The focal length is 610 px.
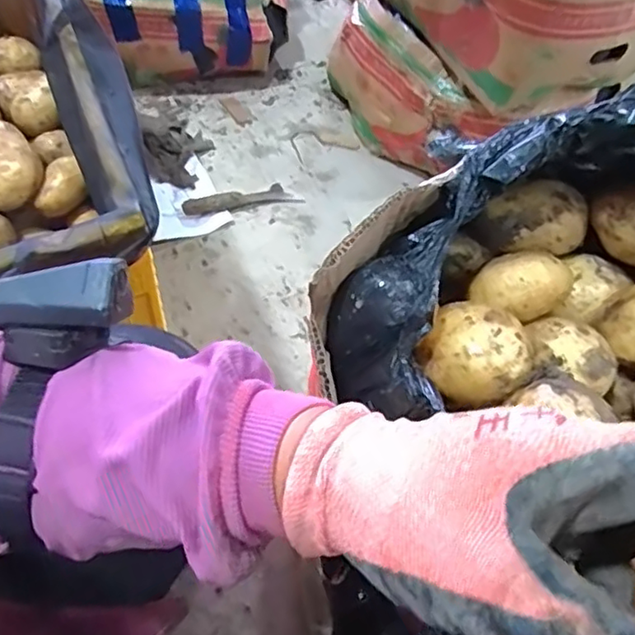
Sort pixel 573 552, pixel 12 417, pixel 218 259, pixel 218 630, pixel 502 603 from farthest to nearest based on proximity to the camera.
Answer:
pixel 218 259 > pixel 218 630 > pixel 12 417 > pixel 573 552 > pixel 502 603

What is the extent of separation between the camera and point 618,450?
0.195 m

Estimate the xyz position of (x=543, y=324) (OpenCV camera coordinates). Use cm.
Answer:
(15.6, 0.3, 43.5)

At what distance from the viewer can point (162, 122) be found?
3.605 ft

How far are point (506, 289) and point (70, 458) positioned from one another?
302mm

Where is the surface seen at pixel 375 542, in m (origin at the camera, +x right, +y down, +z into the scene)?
(0.018, 0.072, 0.211)

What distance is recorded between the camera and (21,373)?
0.276 m

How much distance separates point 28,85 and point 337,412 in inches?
25.72

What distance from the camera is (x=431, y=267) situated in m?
0.379

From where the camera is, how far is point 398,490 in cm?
21.0

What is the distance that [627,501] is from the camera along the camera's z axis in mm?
197

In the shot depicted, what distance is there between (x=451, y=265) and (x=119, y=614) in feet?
1.091

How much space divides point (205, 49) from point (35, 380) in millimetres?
1014

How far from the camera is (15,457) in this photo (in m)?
0.263

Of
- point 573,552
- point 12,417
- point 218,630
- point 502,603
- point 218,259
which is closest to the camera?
point 502,603

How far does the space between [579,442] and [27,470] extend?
21.7cm

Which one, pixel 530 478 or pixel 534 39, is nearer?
pixel 530 478

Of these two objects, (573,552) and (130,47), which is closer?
(573,552)

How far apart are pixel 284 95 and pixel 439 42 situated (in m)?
0.419

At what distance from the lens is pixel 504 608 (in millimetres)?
187

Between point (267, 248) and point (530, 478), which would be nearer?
point (530, 478)

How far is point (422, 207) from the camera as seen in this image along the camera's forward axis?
1.361 feet

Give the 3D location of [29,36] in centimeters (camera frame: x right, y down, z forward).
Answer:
(-41.6, -40.5, 80.8)
